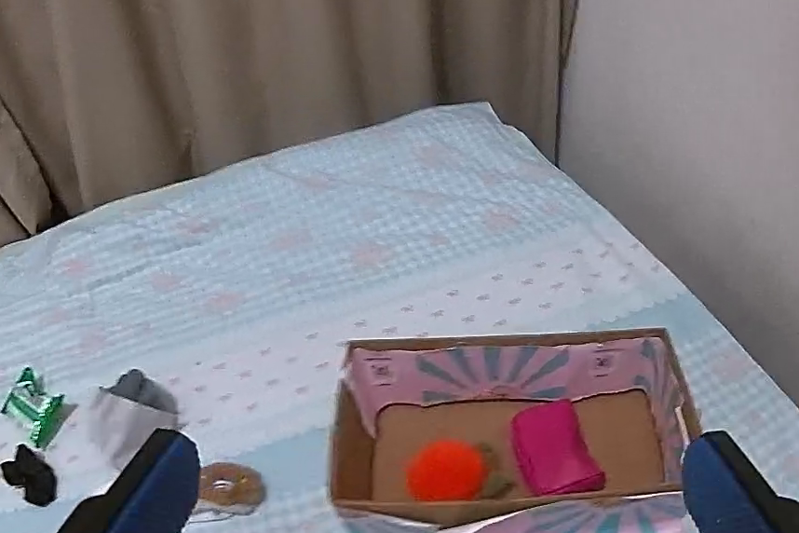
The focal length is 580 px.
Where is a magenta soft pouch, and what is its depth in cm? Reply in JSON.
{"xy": [553, 448], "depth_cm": 53.5}
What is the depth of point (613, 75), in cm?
97.3
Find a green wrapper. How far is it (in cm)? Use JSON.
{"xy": [33, 406], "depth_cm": 60.5}
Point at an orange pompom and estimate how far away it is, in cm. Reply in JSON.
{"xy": [448, 471], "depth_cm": 51.8}
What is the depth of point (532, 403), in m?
0.622
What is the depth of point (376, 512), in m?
0.450
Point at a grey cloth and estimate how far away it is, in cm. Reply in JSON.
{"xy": [129, 416], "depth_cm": 57.4}
